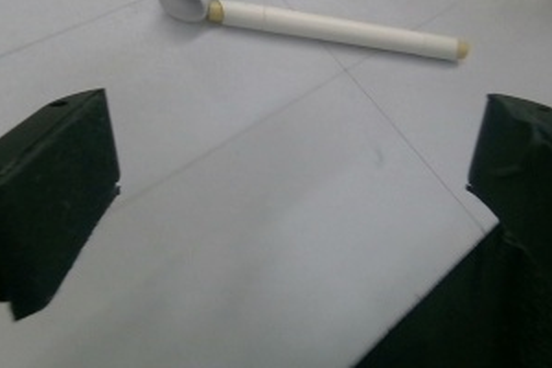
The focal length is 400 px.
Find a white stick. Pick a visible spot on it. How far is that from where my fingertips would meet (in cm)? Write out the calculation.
Where the fingertips would meet: at (284, 130), depth: about 10.8 cm
White stick: at (260, 17), depth: about 21.3 cm
Forward = object depth - fingertip depth = 21.3 - 10.8 = 10.5 cm
Right of the fingertips: about -0.8 cm
Down from the fingertips: about -6.5 cm
Total distance = sqrt(forward^2 + right^2 + down^2) = sqrt(10.5^2 + (-0.8)^2 + (-6.5)^2) = 12.4 cm
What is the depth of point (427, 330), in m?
0.221
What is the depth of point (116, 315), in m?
0.151
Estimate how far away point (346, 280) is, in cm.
17.2
